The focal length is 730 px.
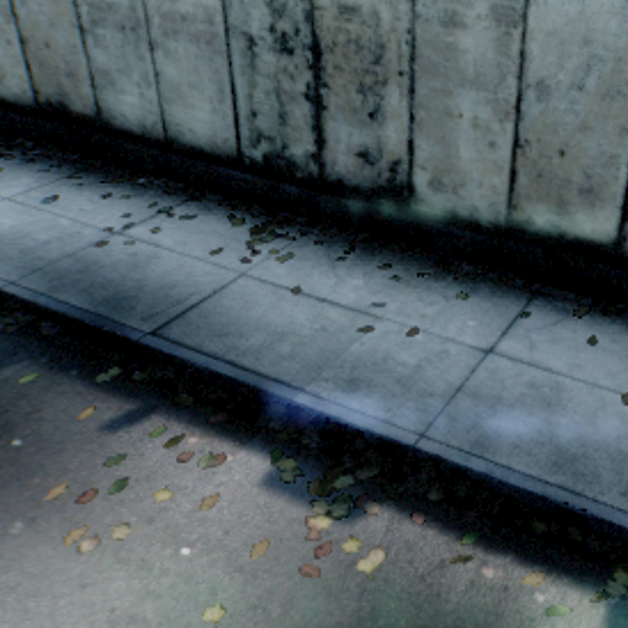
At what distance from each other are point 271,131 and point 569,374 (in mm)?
4788

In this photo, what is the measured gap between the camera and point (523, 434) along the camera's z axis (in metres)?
5.83

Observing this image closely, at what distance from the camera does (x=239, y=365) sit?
22.7 ft

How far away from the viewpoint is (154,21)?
945 cm

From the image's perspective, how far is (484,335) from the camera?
278 inches

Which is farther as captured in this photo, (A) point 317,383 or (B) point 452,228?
(B) point 452,228

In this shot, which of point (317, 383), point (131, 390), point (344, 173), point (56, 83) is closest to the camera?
point (317, 383)

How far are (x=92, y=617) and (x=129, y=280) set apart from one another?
4010 millimetres

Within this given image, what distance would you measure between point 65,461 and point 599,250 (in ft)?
17.3

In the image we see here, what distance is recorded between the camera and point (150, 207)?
9.82 metres

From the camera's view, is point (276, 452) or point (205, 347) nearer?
point (276, 452)

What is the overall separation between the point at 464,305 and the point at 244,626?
12.8 feet

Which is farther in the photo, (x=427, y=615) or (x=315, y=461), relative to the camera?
(x=315, y=461)

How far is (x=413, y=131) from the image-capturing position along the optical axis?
7942mm

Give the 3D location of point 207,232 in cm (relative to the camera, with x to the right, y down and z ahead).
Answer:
(-118, -98, 924)

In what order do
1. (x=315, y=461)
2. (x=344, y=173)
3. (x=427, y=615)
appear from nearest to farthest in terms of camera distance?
1. (x=427, y=615)
2. (x=315, y=461)
3. (x=344, y=173)

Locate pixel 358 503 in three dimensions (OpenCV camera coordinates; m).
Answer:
(0.38, 1.44, 5.65)

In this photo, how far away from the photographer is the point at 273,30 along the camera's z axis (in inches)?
332

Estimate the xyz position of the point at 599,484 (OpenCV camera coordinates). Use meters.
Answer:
(2.18, 1.31, 5.29)

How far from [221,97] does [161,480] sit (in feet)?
16.9

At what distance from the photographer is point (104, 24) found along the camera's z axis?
393 inches

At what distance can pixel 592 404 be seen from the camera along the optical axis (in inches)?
239

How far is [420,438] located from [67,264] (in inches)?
185
